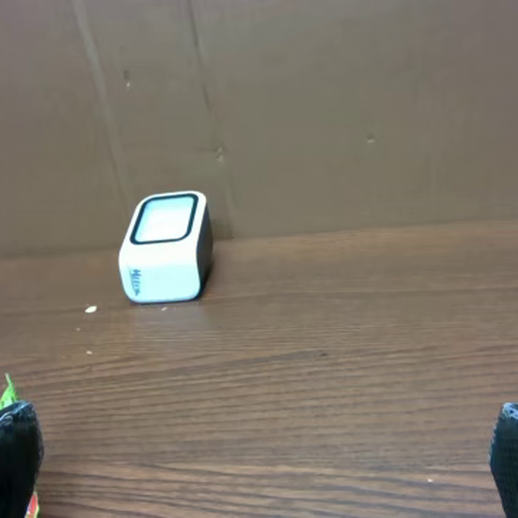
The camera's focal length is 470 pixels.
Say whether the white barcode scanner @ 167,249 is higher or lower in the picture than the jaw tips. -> higher
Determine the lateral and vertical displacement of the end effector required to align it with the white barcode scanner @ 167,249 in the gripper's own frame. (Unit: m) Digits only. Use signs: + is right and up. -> [-0.105, -0.130]
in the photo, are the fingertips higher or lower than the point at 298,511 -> higher
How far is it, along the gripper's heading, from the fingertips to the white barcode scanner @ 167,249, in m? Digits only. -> 0.387
